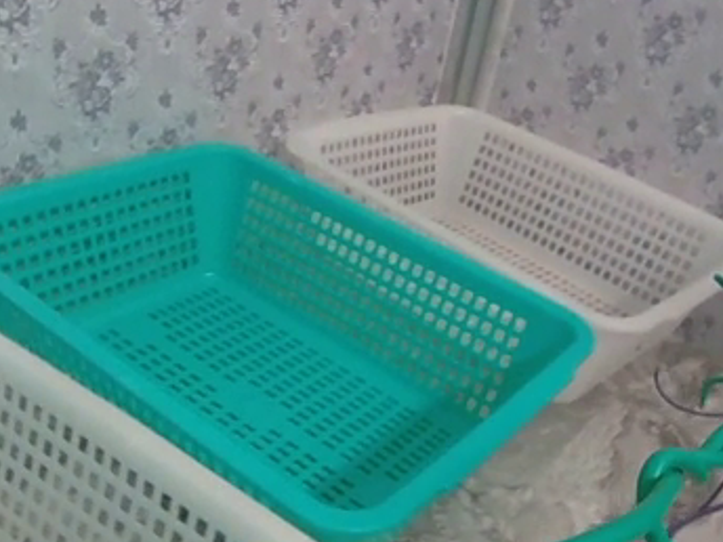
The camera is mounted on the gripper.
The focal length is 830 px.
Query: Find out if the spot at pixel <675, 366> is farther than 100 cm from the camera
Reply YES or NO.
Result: NO
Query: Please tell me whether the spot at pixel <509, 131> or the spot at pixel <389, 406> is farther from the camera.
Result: the spot at pixel <509, 131>
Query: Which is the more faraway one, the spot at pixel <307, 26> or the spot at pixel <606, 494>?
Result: the spot at pixel <307, 26>
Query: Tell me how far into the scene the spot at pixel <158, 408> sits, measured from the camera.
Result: 38.3 cm
